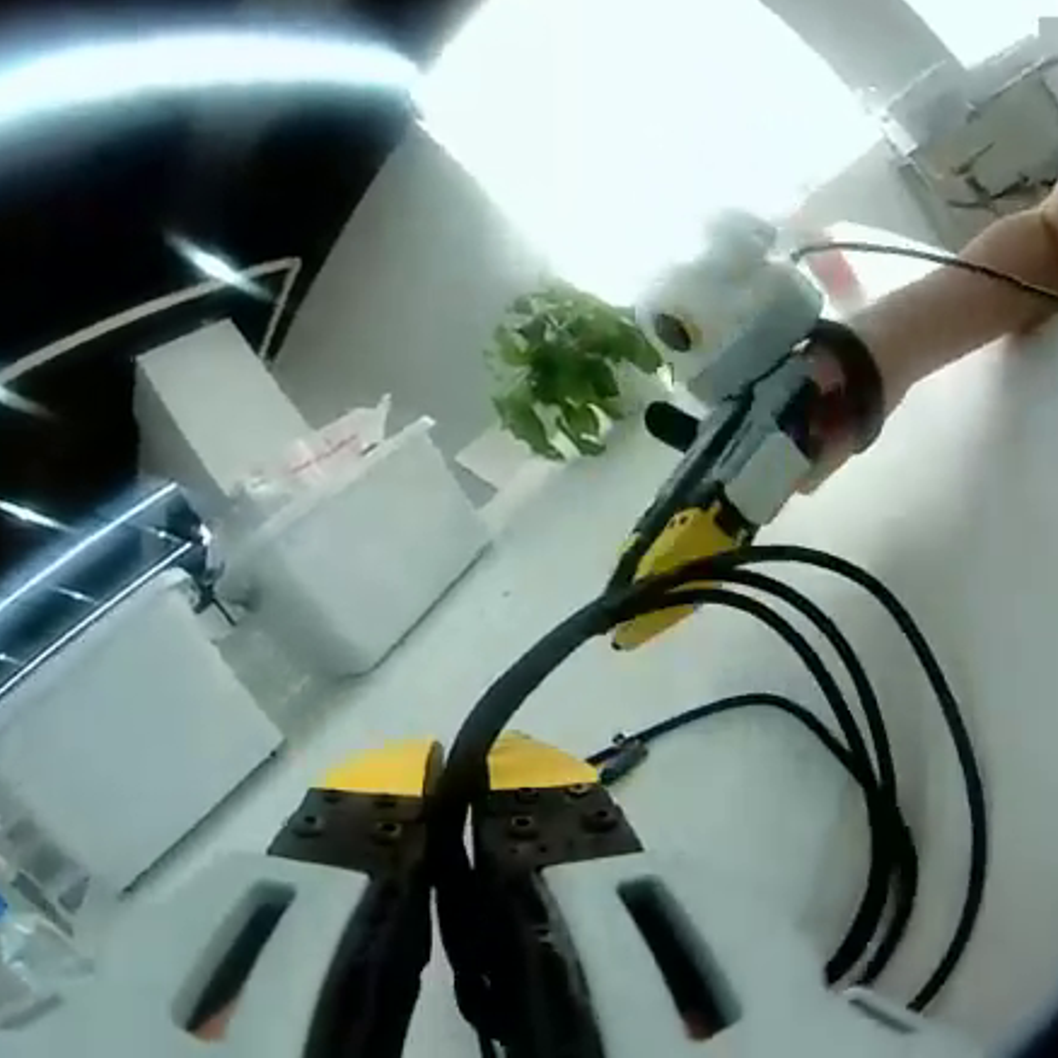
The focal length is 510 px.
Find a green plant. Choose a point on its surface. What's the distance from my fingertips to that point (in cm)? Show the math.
Where the fingertips would meet: pixel (450, 684), depth: about 12.4 cm
Green plant: pixel (564, 344), depth: about 87.2 cm
Forward = object depth - fingertip depth = 87.2 - 12.4 = 74.8 cm
Right of the fingertips: about 18.7 cm
Down from the fingertips: about -30.7 cm
Straight-line distance = sqrt(forward^2 + right^2 + down^2) = sqrt(74.8^2 + 18.7^2 + (-30.7)^2) = 83.0 cm
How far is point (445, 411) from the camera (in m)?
3.33
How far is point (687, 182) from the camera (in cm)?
186.4
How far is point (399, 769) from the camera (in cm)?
8.9
